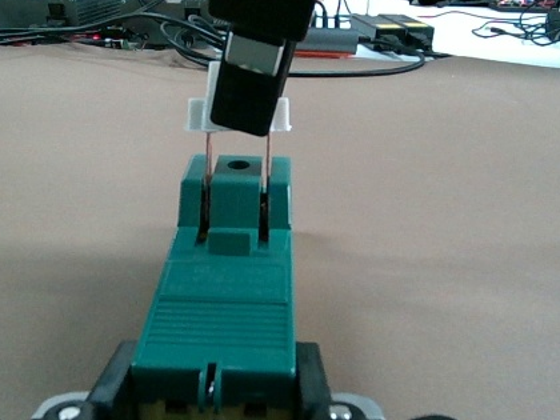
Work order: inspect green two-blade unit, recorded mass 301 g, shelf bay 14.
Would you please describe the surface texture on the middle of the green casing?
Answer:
It has a series of raised horizontal ridges running across it.
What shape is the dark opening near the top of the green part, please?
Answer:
Round, seen as an oval
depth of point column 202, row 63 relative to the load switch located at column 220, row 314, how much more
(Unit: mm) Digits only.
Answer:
392
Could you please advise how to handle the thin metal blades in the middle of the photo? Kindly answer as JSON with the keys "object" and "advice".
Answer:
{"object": "thin metal blades", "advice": "Avoid touching or bending them, and keep them lined up with their slots when moving the part they are attached to."}
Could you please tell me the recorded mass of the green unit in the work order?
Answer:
The recorded mass of the green unit is 301 g.
